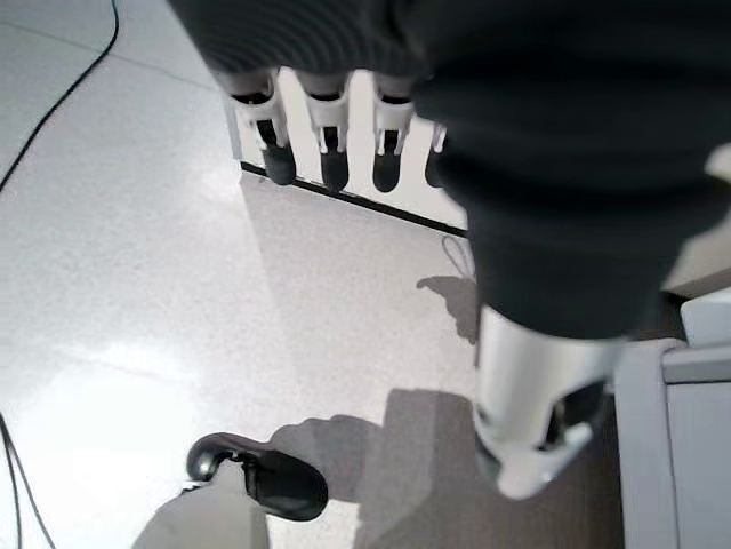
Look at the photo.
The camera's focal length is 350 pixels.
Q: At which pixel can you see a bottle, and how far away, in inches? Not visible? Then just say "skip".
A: skip
